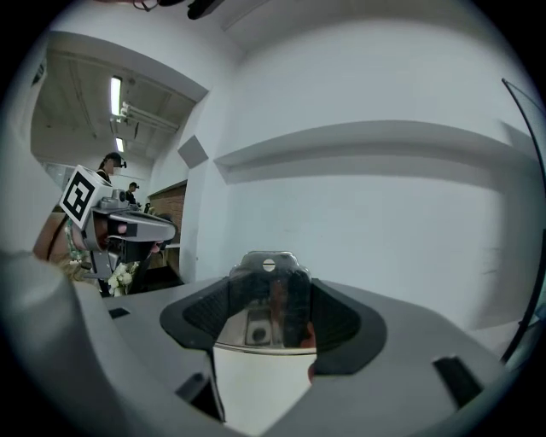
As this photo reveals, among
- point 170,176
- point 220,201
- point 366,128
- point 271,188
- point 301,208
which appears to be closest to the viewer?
point 366,128

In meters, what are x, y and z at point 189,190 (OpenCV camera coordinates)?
(-0.723, -0.219, 0.979)

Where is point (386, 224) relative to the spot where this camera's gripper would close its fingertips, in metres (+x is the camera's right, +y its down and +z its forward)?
(0.459, -0.018, 0.320)

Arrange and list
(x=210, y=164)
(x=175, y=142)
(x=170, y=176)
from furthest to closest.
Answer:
(x=175, y=142), (x=170, y=176), (x=210, y=164)

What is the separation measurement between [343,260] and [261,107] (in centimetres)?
94.4

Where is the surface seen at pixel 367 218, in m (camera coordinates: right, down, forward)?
(0.387, 0.007, 0.470)

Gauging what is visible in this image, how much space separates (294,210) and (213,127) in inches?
34.45

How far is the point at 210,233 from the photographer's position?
893 millimetres

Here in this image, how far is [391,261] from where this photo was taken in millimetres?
401

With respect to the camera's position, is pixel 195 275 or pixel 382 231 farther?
pixel 195 275

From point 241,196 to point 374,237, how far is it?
80.8 cm

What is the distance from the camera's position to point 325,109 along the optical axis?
0.43m

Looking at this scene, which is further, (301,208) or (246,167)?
(246,167)

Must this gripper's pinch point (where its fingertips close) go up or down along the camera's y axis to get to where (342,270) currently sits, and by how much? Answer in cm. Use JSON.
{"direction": "down", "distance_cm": 18.9}

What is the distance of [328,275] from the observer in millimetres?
537

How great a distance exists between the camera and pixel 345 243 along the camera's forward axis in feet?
1.68

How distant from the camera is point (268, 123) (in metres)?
0.59

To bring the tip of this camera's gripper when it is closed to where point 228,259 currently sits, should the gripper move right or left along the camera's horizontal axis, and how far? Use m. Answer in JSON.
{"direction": "left", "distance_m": 0.341}

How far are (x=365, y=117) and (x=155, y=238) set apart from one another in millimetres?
677

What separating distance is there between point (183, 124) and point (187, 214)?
6.842 feet

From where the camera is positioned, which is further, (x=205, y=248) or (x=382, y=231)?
(x=205, y=248)

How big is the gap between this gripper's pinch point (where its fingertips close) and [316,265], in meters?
0.54

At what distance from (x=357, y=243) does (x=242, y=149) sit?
2.524 ft

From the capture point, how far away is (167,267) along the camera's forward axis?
1.13 metres

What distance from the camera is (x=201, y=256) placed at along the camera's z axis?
33.16 inches

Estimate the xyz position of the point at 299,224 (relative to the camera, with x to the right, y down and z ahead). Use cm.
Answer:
(12.4, 4.3, 63.9)

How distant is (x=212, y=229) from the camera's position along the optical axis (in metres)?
0.91
